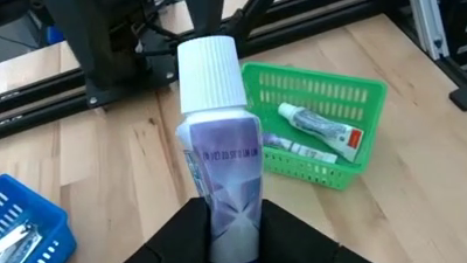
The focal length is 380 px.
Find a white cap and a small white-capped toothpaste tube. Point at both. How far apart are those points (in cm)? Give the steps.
White cap: pixel (210, 80), depth ≈ 9.0 cm
Small white-capped toothpaste tube: pixel (218, 132), depth ≈ 8.8 cm
Offset in the image plane ≈ 1.3 cm
Depth offset = 9.0 − 8.8 = 0.2 cm
Straight-line distance = √(offset in the image plane² + depth offset²) = √(1.3² + 0.2²) = 1.3 cm
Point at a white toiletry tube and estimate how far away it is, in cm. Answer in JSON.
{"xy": [276, 142], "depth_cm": 39.1}
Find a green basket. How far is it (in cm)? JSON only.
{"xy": [346, 98], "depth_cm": 40.1}
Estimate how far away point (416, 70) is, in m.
0.446
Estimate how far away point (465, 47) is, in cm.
58.0
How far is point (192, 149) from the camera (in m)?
0.090
